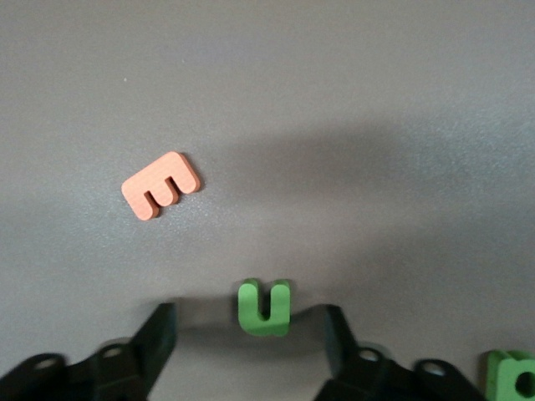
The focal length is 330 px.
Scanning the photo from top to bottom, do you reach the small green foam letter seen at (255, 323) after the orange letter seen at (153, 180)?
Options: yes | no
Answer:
yes
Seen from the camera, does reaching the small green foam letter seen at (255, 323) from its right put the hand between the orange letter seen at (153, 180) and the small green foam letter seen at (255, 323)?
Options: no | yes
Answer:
no
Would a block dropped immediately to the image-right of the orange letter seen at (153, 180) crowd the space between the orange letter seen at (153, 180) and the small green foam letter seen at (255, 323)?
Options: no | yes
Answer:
yes
